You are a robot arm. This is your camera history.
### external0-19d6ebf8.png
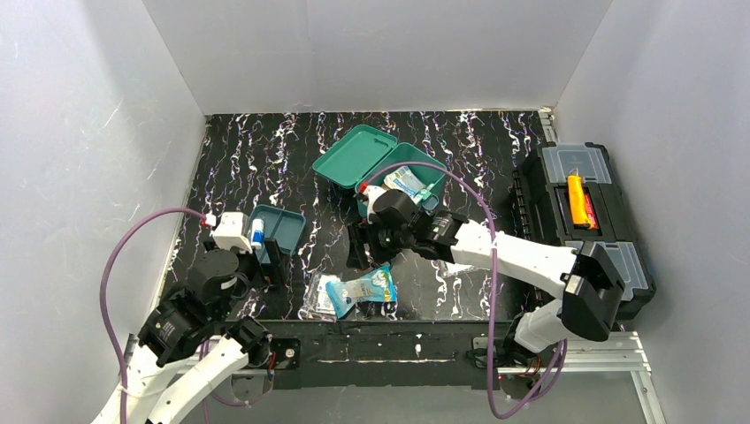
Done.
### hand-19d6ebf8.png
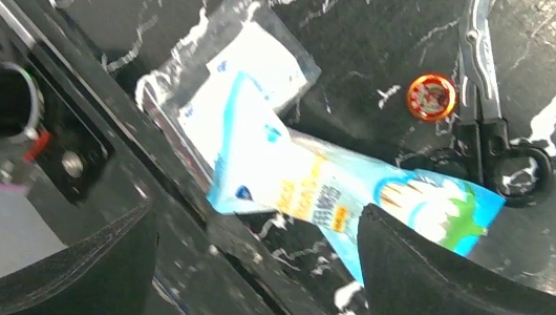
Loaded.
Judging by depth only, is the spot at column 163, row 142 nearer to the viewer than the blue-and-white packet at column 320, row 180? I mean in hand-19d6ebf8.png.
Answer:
No
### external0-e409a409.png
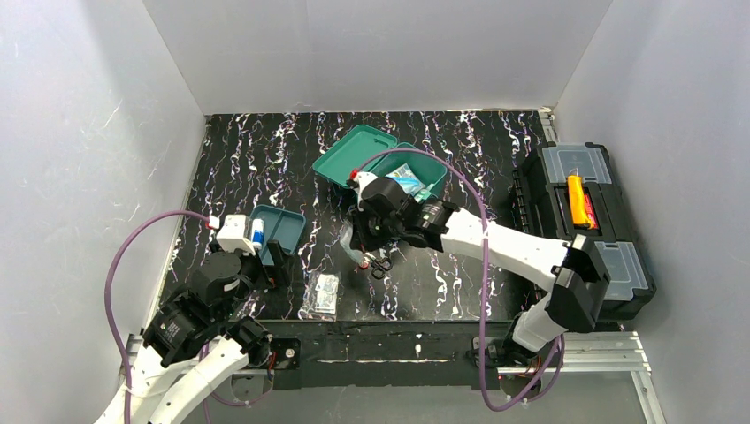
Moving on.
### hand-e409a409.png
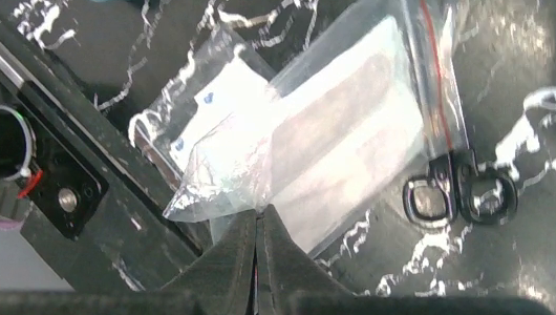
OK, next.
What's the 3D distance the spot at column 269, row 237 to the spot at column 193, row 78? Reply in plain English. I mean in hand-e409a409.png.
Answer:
Roughly 0.238m.
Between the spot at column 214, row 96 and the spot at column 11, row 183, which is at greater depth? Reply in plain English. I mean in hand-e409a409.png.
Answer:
the spot at column 11, row 183
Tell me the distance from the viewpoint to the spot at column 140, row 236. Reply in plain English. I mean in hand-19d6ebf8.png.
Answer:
0.127m or so.
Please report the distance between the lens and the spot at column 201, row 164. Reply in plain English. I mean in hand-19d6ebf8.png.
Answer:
It's 0.325m away.
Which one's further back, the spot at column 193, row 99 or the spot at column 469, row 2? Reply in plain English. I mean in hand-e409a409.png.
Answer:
The spot at column 193, row 99 is the farther one.
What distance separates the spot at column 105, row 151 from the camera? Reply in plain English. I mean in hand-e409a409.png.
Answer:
Maybe 0.376m.
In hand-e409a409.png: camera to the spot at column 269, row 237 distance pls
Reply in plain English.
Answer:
About 0.110m from the camera.
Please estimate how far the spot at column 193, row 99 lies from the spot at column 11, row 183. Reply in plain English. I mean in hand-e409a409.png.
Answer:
Approximately 0.219m.
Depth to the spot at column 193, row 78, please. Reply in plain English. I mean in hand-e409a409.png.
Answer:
0.327m, roughly.
